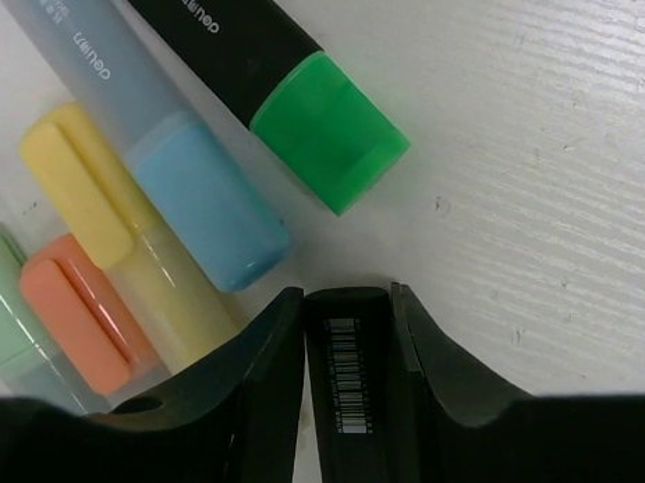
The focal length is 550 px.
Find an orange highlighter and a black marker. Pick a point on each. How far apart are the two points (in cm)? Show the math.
Orange highlighter: pixel (70, 295), depth ≈ 14.9 cm
Black marker: pixel (265, 68), depth ≈ 12.9 cm
Offset across the image ≈ 8.0 cm
Depth offset = 14.9 − 12.9 = 2.0 cm
Straight-line distance = √(offset across the image² + depth offset²) = √(8.0² + 2.0²) = 8.2 cm
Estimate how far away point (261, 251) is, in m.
0.139
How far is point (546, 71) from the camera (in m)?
0.134
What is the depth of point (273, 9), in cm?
13.2
